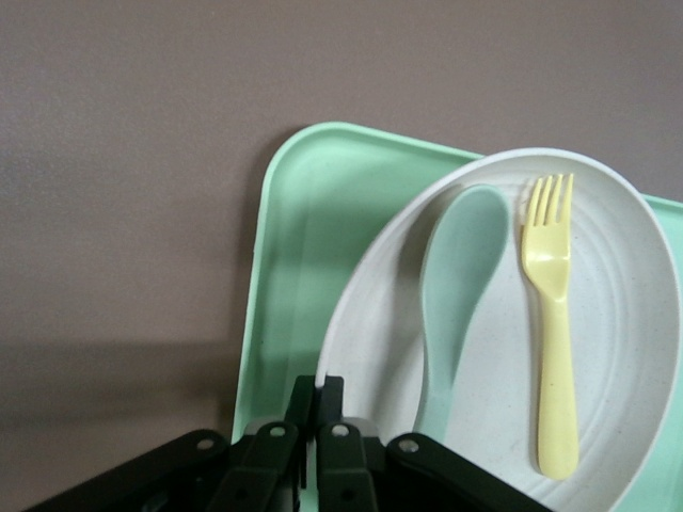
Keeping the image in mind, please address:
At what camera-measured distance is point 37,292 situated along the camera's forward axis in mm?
157

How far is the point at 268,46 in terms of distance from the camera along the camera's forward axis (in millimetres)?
172

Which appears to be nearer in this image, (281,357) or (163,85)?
(163,85)

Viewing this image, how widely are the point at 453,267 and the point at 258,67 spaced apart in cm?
11.5

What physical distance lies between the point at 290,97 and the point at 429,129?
2.78 inches

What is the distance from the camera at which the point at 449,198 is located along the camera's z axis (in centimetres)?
16.3

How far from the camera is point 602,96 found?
24.0cm

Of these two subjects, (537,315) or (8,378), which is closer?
(8,378)

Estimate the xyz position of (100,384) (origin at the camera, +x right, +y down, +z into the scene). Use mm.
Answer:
(-101, 51, 170)

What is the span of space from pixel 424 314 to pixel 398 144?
0.260ft

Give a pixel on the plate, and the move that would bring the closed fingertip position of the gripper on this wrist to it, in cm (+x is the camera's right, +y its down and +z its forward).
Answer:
[624,300], offset (14.7, -4.3, 3.7)

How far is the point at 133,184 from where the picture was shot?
163mm

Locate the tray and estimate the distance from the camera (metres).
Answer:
(300, 245), 0.187 metres

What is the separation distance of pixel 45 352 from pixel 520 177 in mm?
202

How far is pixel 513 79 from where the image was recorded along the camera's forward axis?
21.7 cm

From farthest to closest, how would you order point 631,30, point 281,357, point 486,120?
1. point 631,30
2. point 486,120
3. point 281,357

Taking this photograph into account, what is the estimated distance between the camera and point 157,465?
10.1 cm

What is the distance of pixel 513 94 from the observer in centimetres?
21.9

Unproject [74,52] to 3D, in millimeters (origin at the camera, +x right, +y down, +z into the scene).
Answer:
(-99, -76, 150)

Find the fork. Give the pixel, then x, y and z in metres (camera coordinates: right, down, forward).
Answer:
(555, 320), at (0.099, 0.028, 0.194)
